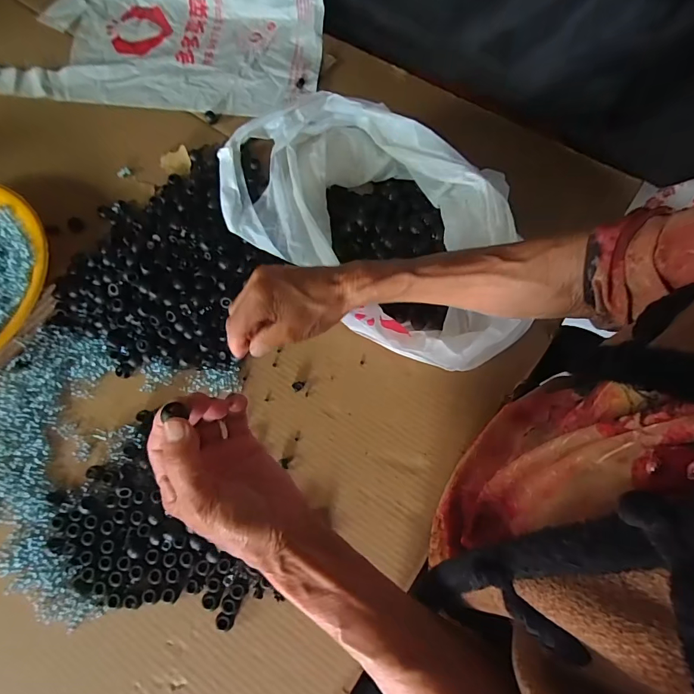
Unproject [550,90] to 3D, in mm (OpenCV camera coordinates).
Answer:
(232, -291, 499)

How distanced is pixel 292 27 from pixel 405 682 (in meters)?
0.743

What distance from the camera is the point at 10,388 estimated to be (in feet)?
1.329

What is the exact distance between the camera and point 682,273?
0.895 feet

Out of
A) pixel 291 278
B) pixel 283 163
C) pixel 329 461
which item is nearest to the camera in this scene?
pixel 291 278

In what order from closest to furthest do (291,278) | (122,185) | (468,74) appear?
1. (291,278)
2. (122,185)
3. (468,74)

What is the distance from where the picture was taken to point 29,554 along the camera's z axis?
349 millimetres

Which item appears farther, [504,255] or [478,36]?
[478,36]

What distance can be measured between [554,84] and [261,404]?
0.484m

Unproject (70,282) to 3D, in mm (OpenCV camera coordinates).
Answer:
(-299, -68, 442)

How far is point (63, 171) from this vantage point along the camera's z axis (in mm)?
499

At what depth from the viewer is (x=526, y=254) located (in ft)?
1.113

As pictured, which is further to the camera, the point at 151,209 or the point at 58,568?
the point at 151,209

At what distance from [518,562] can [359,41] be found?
0.681m

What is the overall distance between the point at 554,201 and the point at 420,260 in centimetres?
29.8

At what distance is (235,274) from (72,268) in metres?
0.181

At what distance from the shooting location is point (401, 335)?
391 millimetres

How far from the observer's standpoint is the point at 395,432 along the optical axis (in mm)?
405

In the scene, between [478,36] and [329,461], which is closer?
[329,461]

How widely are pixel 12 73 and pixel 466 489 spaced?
2.464 ft

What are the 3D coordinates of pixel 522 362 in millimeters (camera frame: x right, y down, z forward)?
(186, 18, 442)

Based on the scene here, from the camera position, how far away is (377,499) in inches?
14.95

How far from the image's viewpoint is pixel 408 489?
38.3 cm
